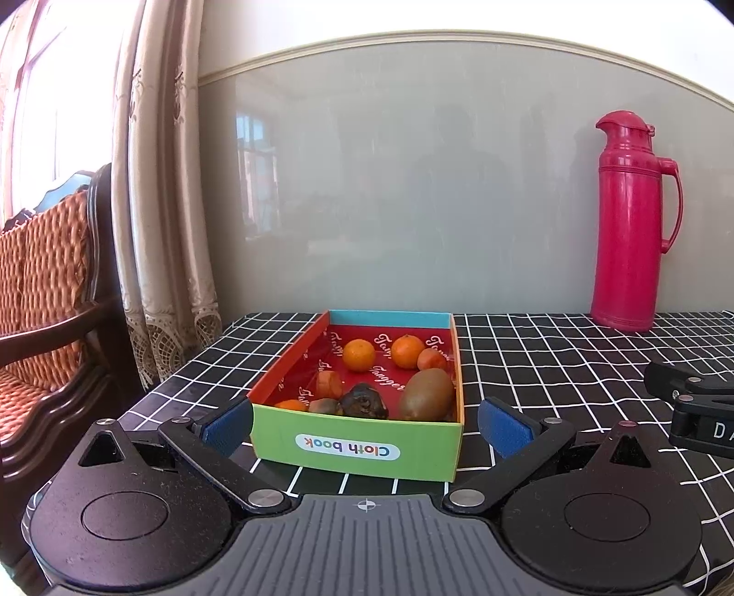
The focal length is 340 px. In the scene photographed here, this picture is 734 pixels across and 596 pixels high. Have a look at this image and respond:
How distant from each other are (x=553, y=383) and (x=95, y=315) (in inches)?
32.26

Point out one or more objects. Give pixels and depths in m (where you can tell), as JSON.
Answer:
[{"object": "shallow cardboard box", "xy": [356, 447], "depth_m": 0.237}, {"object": "brown kiwi", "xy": [427, 394], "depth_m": 0.285}, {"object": "wooden chair", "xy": [51, 294]}, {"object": "tall pink thermos jug", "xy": [636, 220], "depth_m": 0.424}, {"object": "dark wrinkled fruit", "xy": [364, 401], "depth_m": 0.300}]

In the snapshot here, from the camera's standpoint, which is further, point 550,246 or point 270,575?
point 550,246

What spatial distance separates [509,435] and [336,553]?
78 mm

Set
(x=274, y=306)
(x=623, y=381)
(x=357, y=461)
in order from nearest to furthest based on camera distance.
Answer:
(x=357, y=461) < (x=623, y=381) < (x=274, y=306)

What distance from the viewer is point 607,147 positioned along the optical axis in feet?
1.418

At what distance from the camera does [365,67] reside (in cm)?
53.1

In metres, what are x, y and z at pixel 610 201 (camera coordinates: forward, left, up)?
(0.453, -0.415, 0.196)

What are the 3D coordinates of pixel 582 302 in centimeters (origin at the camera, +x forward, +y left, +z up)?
(58.6, -42.9, 2.8)

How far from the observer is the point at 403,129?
56.1 cm

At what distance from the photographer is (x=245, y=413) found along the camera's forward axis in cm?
11.7

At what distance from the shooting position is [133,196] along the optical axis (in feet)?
1.692

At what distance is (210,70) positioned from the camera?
0.575 m

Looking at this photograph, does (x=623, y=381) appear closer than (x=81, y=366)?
Yes

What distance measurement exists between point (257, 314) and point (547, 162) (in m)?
0.633

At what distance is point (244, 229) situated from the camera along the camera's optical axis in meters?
0.676

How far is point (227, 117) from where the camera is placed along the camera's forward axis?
0.606 m

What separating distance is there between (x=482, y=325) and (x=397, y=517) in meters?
0.526
